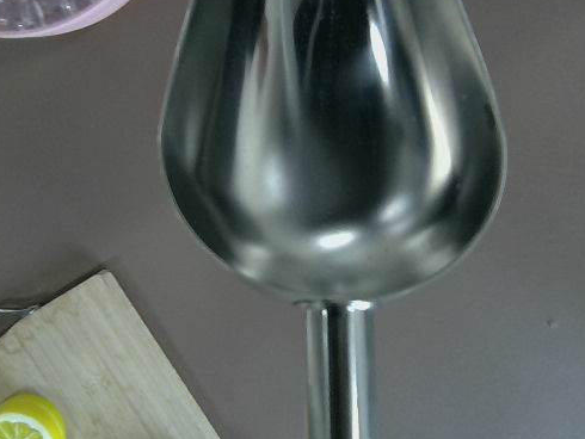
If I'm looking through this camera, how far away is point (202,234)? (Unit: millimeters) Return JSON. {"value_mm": 148}
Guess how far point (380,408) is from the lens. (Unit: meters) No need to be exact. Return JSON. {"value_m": 0.44}
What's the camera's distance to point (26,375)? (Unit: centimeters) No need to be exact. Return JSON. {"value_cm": 43}
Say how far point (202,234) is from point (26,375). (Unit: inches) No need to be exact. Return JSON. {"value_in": 14}
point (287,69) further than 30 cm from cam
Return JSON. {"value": false}
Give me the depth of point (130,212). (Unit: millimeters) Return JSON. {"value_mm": 424}
